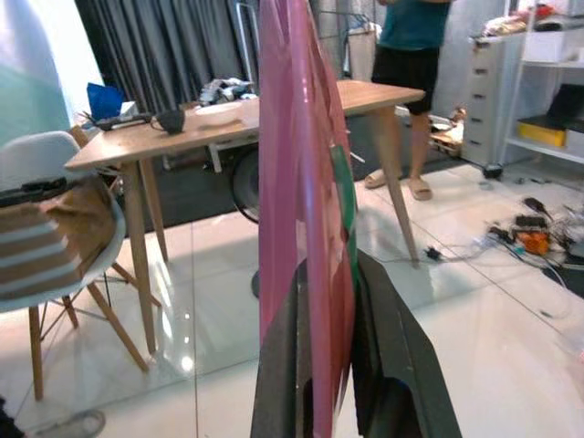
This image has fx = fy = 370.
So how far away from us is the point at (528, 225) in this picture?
164.3 centimetres

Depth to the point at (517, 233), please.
159.9 centimetres

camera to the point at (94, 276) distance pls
98.7 centimetres

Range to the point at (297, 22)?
7.5 centimetres

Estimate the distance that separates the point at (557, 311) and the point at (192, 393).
120.2 centimetres

